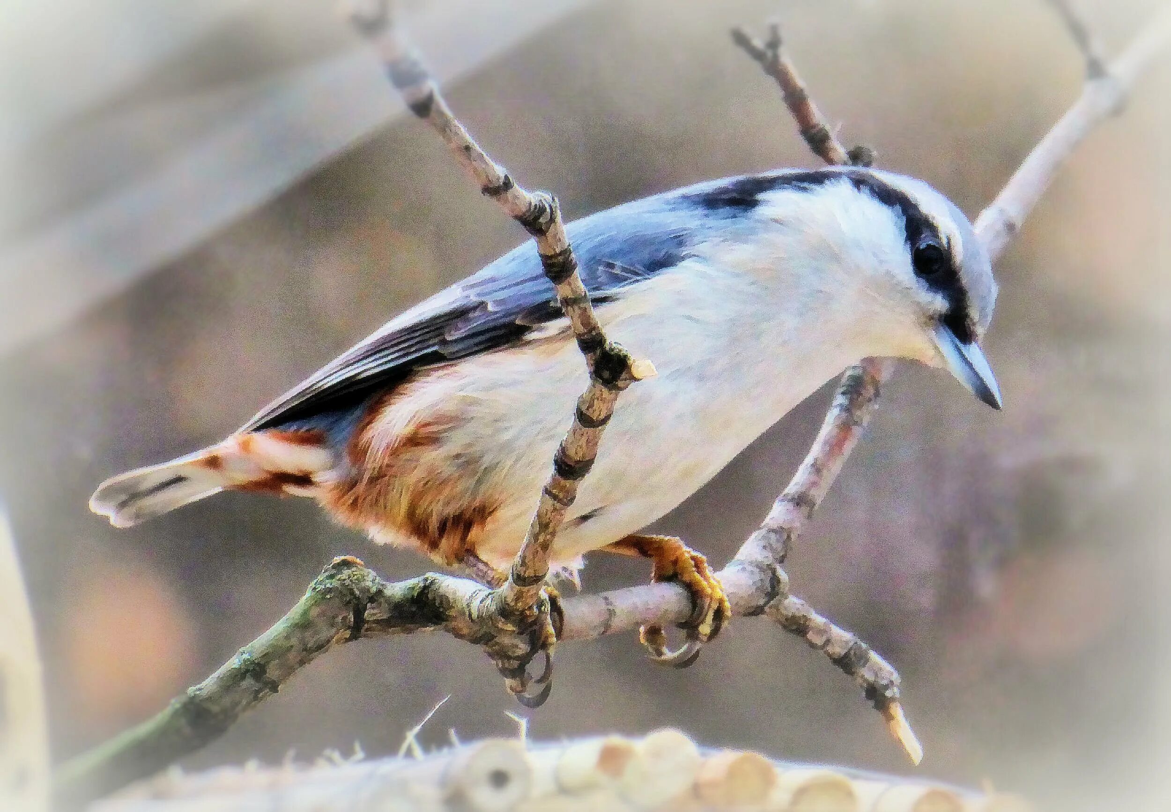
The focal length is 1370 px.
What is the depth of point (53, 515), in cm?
18.3
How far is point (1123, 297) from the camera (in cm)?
20.0
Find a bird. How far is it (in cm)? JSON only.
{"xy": [652, 293], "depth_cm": 18.2}
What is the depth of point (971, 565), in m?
0.195
